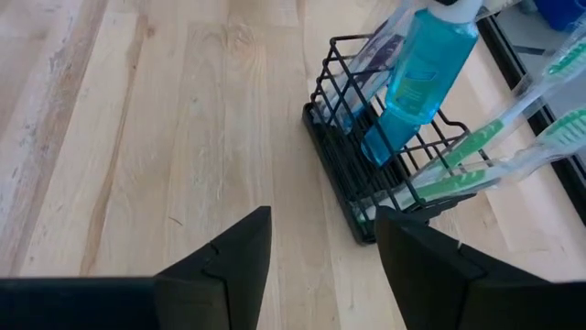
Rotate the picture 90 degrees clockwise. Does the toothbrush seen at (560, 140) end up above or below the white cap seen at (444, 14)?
Below.

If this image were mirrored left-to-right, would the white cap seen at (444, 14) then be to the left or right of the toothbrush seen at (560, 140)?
Right.

